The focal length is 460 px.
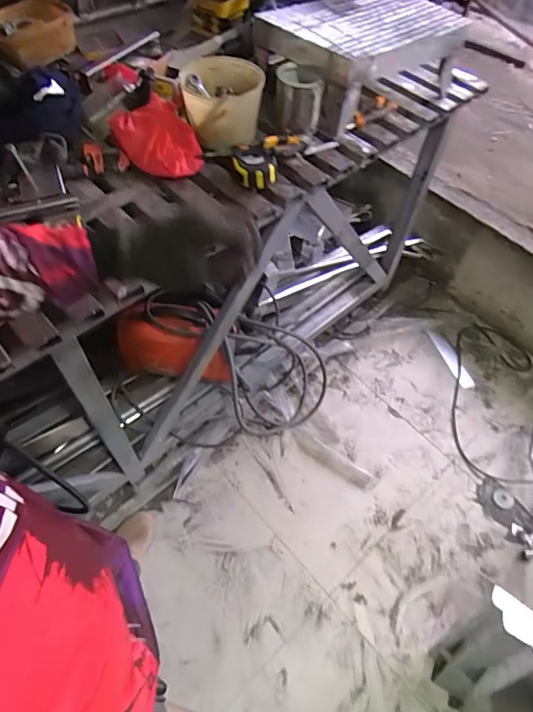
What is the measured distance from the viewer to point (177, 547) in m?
1.331

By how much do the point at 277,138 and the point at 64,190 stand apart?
0.412 metres

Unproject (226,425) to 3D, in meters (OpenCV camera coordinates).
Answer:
(-0.126, 0.219, 1.453)

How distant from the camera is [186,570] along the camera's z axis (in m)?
1.297

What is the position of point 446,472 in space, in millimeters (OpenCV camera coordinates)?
(591, 382, 1501)

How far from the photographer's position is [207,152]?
0.936 metres

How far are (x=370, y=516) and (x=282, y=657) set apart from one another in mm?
458

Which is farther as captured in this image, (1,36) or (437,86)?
(437,86)

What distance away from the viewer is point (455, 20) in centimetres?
98.6

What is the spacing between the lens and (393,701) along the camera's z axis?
116.9 centimetres

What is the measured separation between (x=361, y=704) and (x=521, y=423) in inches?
40.48

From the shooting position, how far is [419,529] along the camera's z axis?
1.406 meters

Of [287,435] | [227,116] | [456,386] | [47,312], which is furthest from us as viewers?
[456,386]

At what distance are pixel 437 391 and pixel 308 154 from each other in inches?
41.25

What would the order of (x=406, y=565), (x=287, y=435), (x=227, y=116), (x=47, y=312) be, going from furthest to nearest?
(x=287, y=435)
(x=406, y=565)
(x=227, y=116)
(x=47, y=312)

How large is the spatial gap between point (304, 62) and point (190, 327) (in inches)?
26.90

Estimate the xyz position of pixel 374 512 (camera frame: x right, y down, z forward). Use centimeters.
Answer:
(33.6, 48.6, 142.3)

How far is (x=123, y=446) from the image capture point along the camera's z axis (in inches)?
45.01

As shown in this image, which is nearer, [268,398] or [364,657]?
[364,657]

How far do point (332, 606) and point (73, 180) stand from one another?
4.068ft

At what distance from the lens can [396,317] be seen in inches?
72.24

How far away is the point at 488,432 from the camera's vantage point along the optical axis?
159.4cm

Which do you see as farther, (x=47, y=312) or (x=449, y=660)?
(x=449, y=660)
